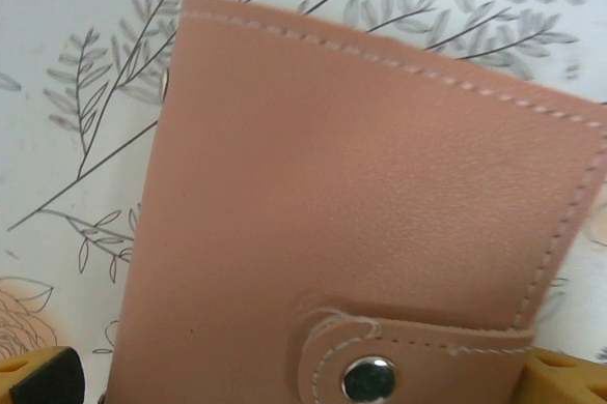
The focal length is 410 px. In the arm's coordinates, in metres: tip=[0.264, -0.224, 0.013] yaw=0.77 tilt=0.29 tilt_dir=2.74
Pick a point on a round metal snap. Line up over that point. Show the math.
Round metal snap: at (370, 380)
Where the gripper would land: (278, 365)
Gap right in the picture ≈ 0.018 m
Gap up in the picture ≈ 0.010 m (measured parallel to the ground, though from here the point appears below the landing spot)
Picture right, in the arm's axes = (cos(yaw), sin(yaw)) = (cos(0.77), sin(0.77)) = (0.718, 0.696)
Picture up, in the arm's axes = (-sin(yaw), cos(yaw)) = (-0.696, 0.718)
Move = gap right × picture right + gap up × picture up = 0.018 × (0.718, 0.696) + 0.010 × (-0.696, 0.718) = (0.006, 0.020) m
Target = tip + move = (0.264, -0.224) + (0.006, 0.020) = (0.270, -0.204) m
Distance to move = √(0.006² + 0.020²) = 0.021 m
Lined up already (within 0.02 m)? 0.021 ≥ 0.02, so no
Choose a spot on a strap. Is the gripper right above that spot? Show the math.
Strap: at (420, 369)
Where the gripper would land: (278, 365)
Gap right in the picture ≈ 0.027 m
Gap up in the picture ≈ 0.012 m
Picture right, in the arm's axes = (cos(yaw), sin(yaw)) = (cos(0.77), sin(0.77)) = (0.718, 0.696)
Picture up, in the arm's axes = (-sin(yaw), cos(yaw)) = (-0.696, 0.718)
Move = gap right × picture right + gap up × picture up = 0.027 × (0.718, 0.696) + 0.012 × (-0.696, 0.718) = (0.011, 0.027) m
Target = tip + move = (0.264, -0.224) + (0.011, 0.027) = (0.275, -0.197) m
Distance to move = √(0.011² + 0.027²) = 0.029 m
Lined up (within 0.02 m)? 0.029 ≥ 0.02, so no
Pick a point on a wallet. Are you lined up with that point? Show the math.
Wallet: at (358, 203)
Where the gripper would land: (278, 365)
Gap right in the picture ≈ 0.016 m
Gap up in the picture ≈ 0.041 m
Picture right, in the arm's axes = (cos(yaw), sin(yaw)) = (cos(0.77), sin(0.77)) = (0.718, 0.696)
Picture up, in the arm's axes = (-sin(yaw), cos(yaw)) = (-0.696, 0.718)
Move = gap right × picture right + gap up × picture up = 0.016 × (0.718, 0.696) + 0.041 × (-0.696, 0.718) = (-0.017, 0.041) m
Target = tip + move = (0.264, -0.224) + (-0.017, 0.041) = (0.247, -0.183) m
Distance to move = √((-0.017)² + 0.041²) = 0.044 m
Lined up (within 0.02 m)? 0.044 ≥ 0.02, so no
